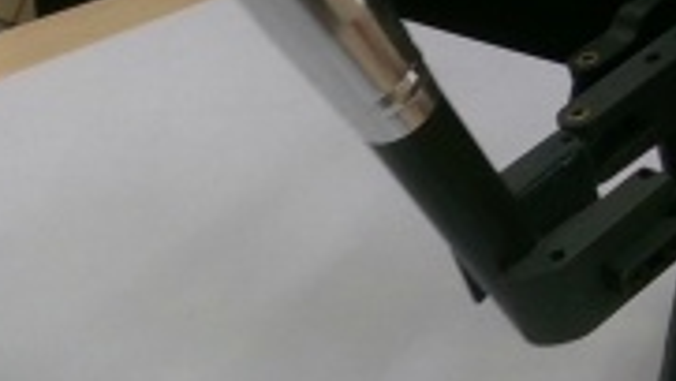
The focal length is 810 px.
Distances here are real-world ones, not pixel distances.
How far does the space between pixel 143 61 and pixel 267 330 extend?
0.246m

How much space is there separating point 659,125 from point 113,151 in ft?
0.870

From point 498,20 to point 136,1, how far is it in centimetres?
55.3

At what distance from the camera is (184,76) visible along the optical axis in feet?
1.569

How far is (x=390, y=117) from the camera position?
144 mm

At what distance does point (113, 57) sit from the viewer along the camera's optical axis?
492 mm

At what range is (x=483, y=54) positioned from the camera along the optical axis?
1.795 ft

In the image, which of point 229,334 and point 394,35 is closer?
point 394,35

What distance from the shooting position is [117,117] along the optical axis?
0.428m

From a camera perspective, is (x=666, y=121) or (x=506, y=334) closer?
(x=666, y=121)

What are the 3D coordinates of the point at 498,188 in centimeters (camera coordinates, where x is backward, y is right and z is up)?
(-16.7, 3.1, 0.0)

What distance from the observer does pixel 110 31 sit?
579 millimetres

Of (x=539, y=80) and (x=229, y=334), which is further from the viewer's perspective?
(x=539, y=80)

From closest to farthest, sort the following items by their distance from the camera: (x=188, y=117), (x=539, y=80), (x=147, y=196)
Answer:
(x=147, y=196)
(x=188, y=117)
(x=539, y=80)

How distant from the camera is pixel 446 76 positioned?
1.678ft

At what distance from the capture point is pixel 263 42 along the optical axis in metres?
0.533

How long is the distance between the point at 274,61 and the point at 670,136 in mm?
319

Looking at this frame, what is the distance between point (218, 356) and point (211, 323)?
1.8 centimetres

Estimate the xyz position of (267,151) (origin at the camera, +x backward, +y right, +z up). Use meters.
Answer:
(-0.415, -0.037, 0.020)

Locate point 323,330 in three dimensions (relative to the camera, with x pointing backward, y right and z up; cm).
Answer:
(-30.7, -0.7, -5.3)

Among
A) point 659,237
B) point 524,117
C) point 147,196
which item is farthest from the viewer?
point 524,117

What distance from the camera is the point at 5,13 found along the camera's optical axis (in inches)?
72.20

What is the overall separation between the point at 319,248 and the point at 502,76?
0.219m
